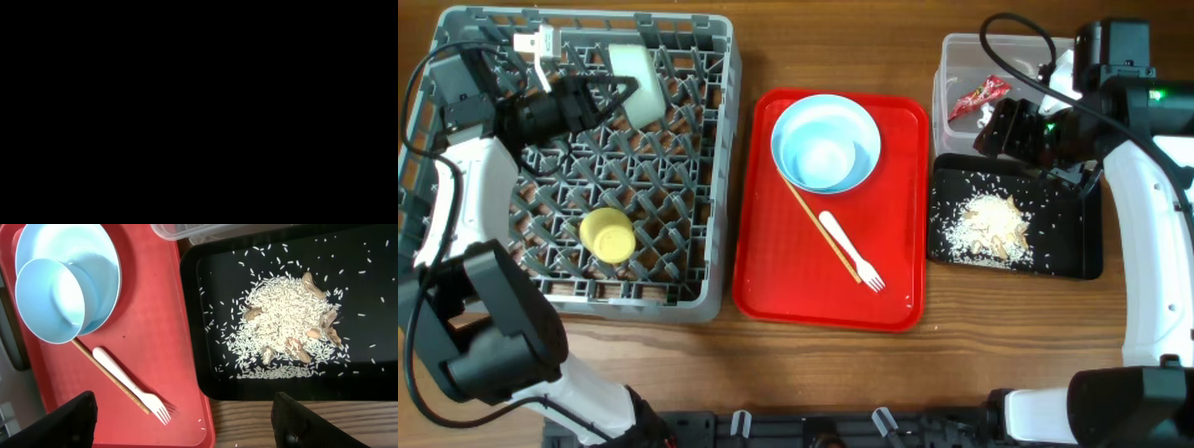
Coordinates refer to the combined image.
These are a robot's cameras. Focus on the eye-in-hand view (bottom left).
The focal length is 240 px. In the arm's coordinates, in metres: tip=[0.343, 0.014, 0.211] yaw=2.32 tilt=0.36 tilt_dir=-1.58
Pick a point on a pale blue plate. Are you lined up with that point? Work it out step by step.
Pale blue plate: at (92, 252)
Going straight down, the gripper lands at: (229, 313)
Gap right in the picture: about -0.195 m
Gap up in the picture: about 0.079 m
Picture right, in the arm's axes = (cos(yaw), sin(yaw)) = (cos(2.32), sin(2.32)) = (-0.681, 0.732)
Picture up, in the arm's axes = (-sin(yaw), cos(yaw)) = (-0.732, -0.681)
Move = gap right * picture right + gap up * picture up = -0.195 * (-0.681, 0.732) + 0.079 * (-0.732, -0.681) = (0.075, -0.197) m
Goal = tip + move = (0.343, 0.014) + (0.075, -0.197) = (0.418, -0.183) m
Distance to move = sqrt(0.075^2 + (-0.197)^2) = 0.211 m
Lined up (within 0.02 m)? 0.211 >= 0.02, so no
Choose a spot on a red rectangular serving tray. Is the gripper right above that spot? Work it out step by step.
Red rectangular serving tray: at (157, 316)
Going straight down, the gripper lands at: (229, 313)
Gap right in the picture: about -0.098 m
Gap up in the picture: about -0.010 m
Picture right, in the arm's axes = (cos(yaw), sin(yaw)) = (cos(2.32), sin(2.32)) = (-0.681, 0.732)
Picture up, in the arm's axes = (-sin(yaw), cos(yaw)) = (-0.732, -0.681)
Move = gap right * picture right + gap up * picture up = -0.098 * (-0.681, 0.732) + (-0.010) * (-0.732, -0.681) = (0.074, -0.065) m
Goal = tip + move = (0.343, 0.014) + (0.074, -0.065) = (0.417, -0.051) m
Distance to move = sqrt(0.074^2 + (-0.065)^2) = 0.098 m
Lined up (within 0.02 m)? 0.098 >= 0.02, so no
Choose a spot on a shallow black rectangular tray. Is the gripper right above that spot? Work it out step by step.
Shallow black rectangular tray: at (204, 273)
Going straight down, the gripper lands at: (229, 313)
Gap right in the picture: about -0.033 m
Gap up in the picture: about 0.051 m
Picture right, in the arm's axes = (cos(yaw), sin(yaw)) = (cos(2.32), sin(2.32)) = (-0.681, 0.732)
Picture up, in the arm's axes = (-sin(yaw), cos(yaw)) = (-0.732, -0.681)
Move = gap right * picture right + gap up * picture up = -0.033 * (-0.681, 0.732) + 0.051 * (-0.732, -0.681) = (-0.015, -0.059) m
Goal = tip + move = (0.343, 0.014) + (-0.015, -0.059) = (0.328, -0.045) m
Distance to move = sqrt((-0.015)^2 + (-0.059)^2) = 0.061 m
Lined up (within 0.02 m)? 0.061 >= 0.02, so no
